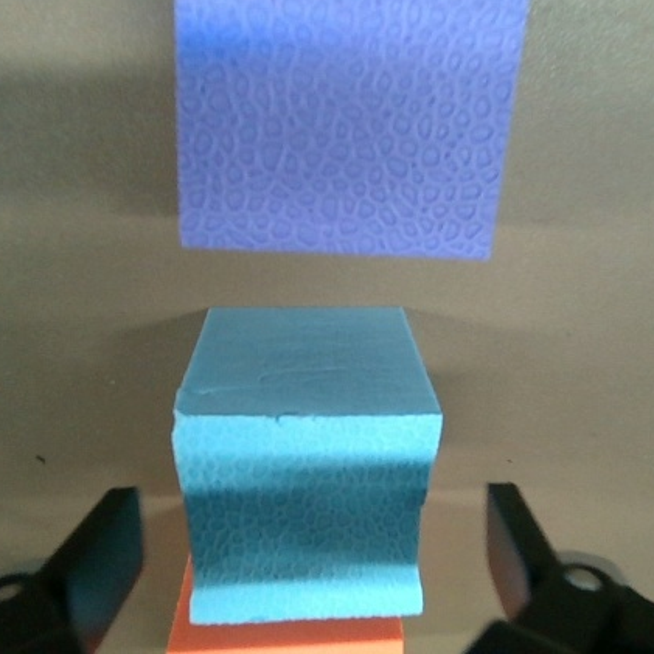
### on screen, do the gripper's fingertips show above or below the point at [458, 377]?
below

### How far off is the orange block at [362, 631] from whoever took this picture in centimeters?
around 16.2 cm

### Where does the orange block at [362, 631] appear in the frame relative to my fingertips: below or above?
below

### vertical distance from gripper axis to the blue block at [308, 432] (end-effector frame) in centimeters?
up 3.4 cm

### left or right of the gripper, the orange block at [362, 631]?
right

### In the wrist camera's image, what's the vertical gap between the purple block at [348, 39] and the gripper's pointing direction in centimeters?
up 10.6 cm

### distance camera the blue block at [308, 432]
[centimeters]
around 12.1 cm

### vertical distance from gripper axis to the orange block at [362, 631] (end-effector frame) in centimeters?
down 3.5 cm

